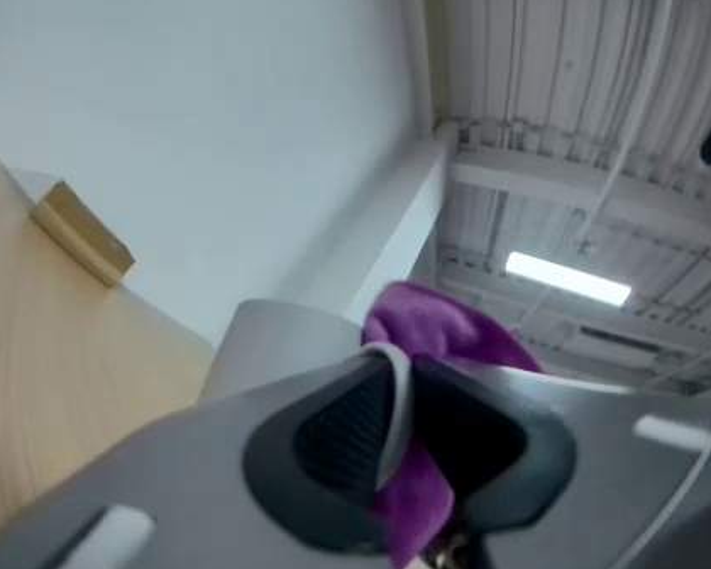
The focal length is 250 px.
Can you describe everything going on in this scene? A dark gripper holds a piece of purple material in front of a blurry grey surface. A light wooden surface and a small brown, box-like object are on the left, beside a plain white wall. Above is a pale industrial ceiling with beams, pipes and a bright light.
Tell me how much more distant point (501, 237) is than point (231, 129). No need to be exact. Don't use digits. one thousand seven hundred sixty millimetres
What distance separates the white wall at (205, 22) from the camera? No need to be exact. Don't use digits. three hundred ninety-two millimetres
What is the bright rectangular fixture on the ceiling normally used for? Lighting the room
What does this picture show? It shows a close, tilted view of a gripper holding something soft and purple in a room with a high, ribbed ceiling.
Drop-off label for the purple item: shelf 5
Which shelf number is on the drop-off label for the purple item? The label says shelf 5.
